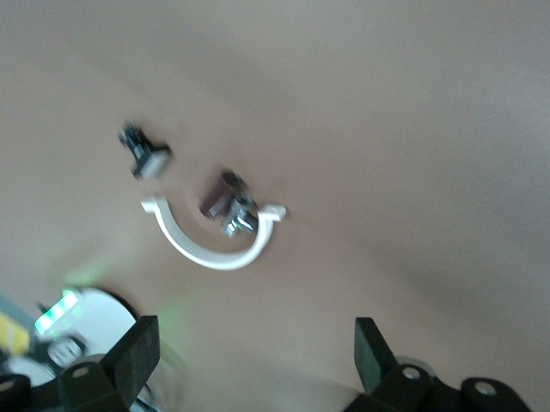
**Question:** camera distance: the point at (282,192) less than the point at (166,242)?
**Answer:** Yes.

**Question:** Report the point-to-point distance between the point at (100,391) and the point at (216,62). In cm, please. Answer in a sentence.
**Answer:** A straight line from the point at (100,391) to the point at (216,62) would be 34.1 cm long.

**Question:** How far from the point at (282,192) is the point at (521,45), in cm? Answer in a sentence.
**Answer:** The distance of the point at (521,45) from the point at (282,192) is about 26.4 cm.

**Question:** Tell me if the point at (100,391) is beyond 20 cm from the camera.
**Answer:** No.

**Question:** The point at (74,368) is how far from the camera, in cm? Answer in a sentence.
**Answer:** The point at (74,368) lies at roughly 11.0 cm from the camera.

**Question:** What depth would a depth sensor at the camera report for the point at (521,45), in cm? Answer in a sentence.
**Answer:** Looking through the camera, the point at (521,45) is about 27.7 cm away.

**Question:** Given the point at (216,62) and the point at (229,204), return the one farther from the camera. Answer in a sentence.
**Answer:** Comparing the point at (216,62) with the point at (229,204), the object at greater depth is the point at (229,204).

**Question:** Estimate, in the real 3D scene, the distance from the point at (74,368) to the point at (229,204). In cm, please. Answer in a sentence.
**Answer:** distance from the point at (74,368) to the point at (229,204) is roughly 31.4 cm

